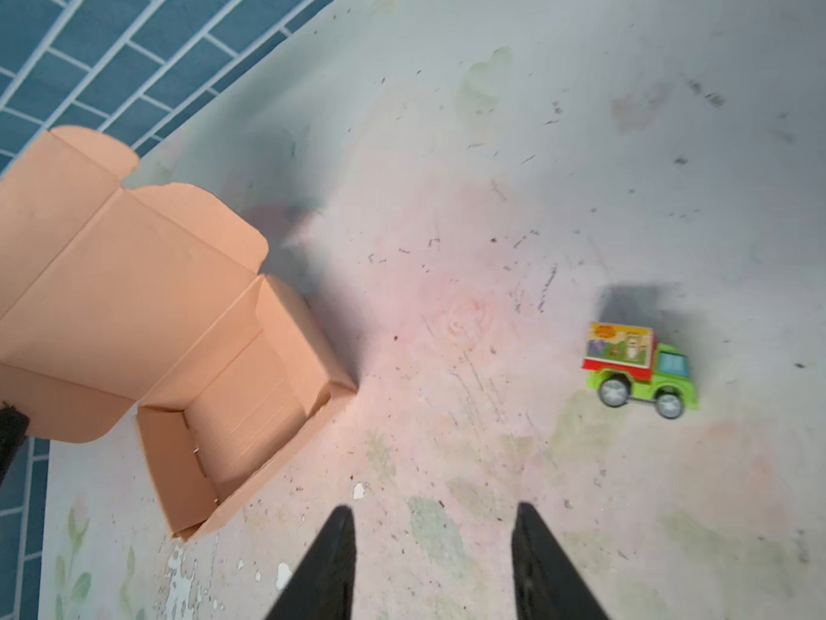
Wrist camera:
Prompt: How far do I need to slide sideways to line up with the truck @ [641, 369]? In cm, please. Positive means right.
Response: 10

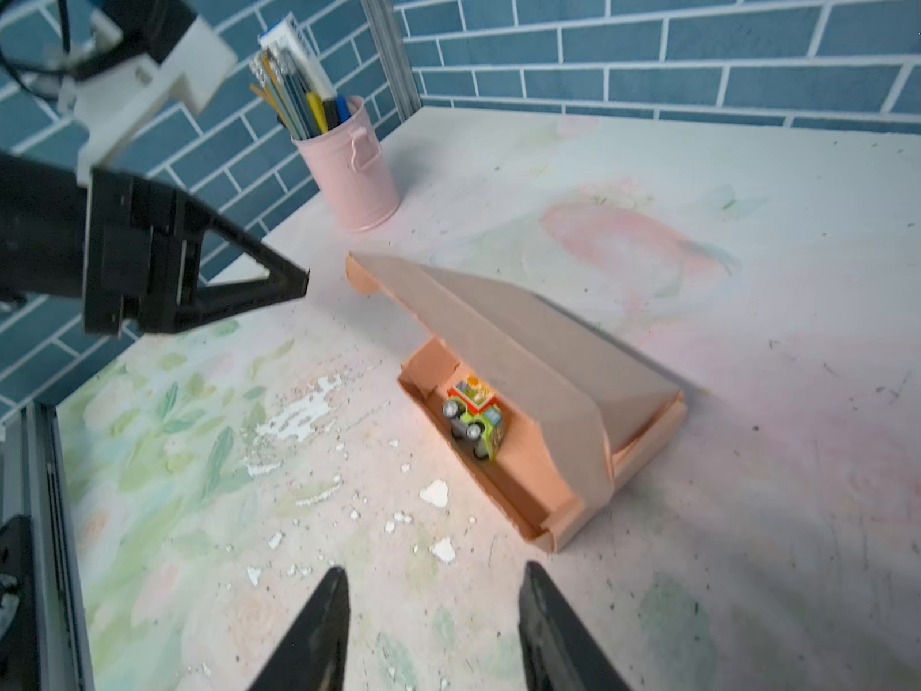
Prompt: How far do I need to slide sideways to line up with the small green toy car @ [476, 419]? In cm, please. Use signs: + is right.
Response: 4

